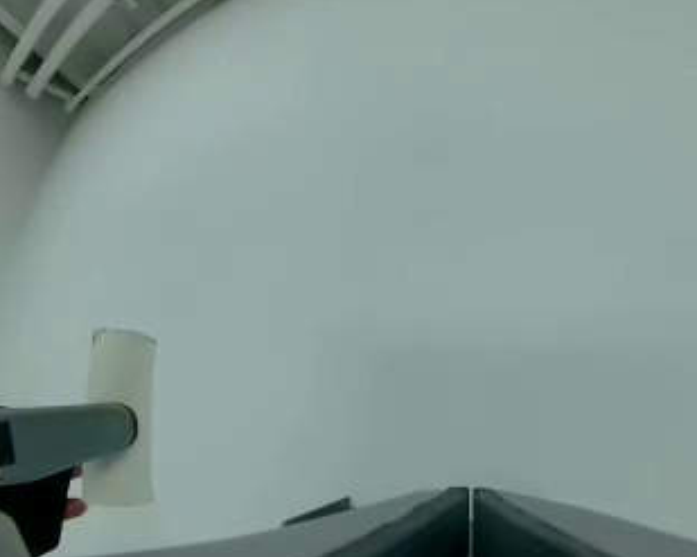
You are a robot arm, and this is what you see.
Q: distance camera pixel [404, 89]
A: about 406 millimeters
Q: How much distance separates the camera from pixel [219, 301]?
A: about 422 millimeters
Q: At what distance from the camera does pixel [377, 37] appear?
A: about 496 millimeters
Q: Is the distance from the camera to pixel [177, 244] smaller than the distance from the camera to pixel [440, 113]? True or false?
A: false
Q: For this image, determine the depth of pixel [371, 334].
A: about 298 millimeters
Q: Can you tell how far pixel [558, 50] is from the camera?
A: about 321 millimeters
